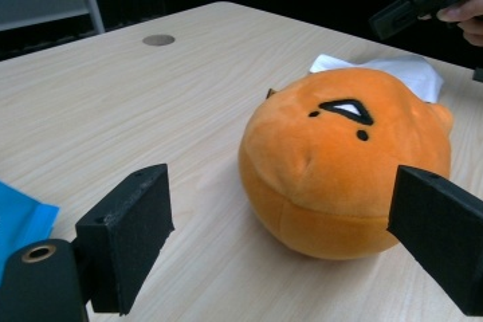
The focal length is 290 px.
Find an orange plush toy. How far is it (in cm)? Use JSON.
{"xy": [346, 125], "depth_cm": 14.1}
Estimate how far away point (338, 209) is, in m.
0.137
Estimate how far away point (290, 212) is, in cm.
14.8
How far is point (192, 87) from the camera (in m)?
0.351
